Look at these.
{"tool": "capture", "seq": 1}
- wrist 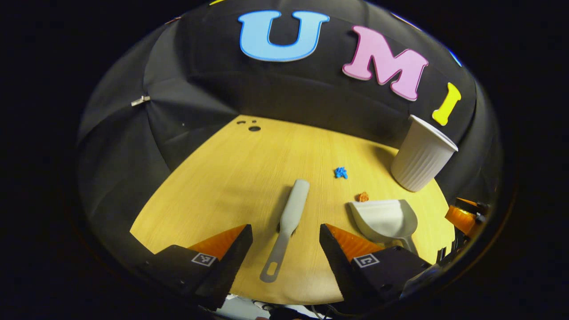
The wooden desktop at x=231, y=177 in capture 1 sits 14.0in from the camera.
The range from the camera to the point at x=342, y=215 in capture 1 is 11.8in.
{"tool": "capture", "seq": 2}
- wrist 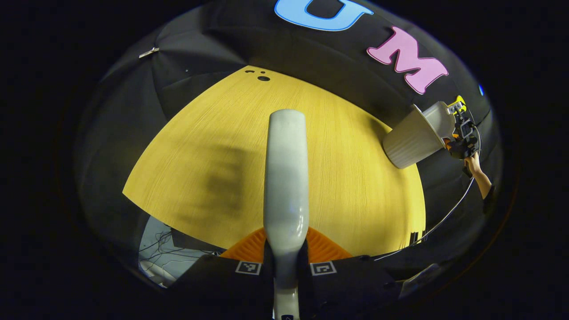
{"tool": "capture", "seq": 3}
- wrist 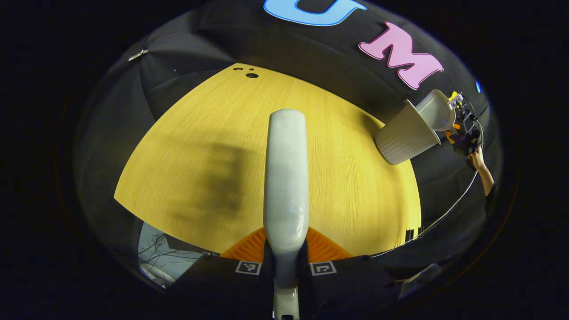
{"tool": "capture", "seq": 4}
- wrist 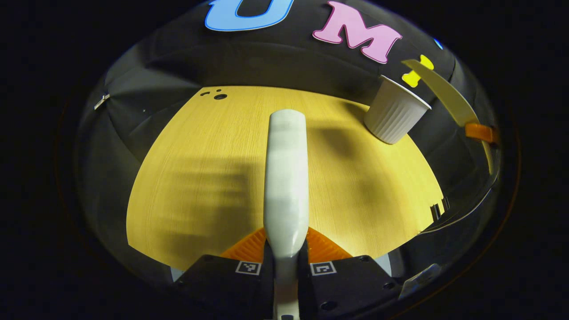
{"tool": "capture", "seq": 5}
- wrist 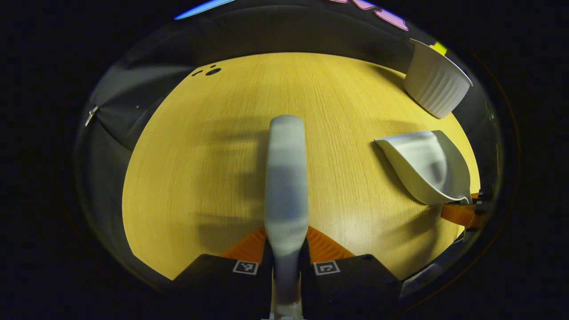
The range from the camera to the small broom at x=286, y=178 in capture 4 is 4.6in.
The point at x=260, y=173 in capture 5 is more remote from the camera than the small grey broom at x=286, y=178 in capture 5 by 2.2in.
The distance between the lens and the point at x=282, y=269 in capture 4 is 3.4in.
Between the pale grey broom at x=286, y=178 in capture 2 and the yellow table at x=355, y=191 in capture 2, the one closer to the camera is the pale grey broom.
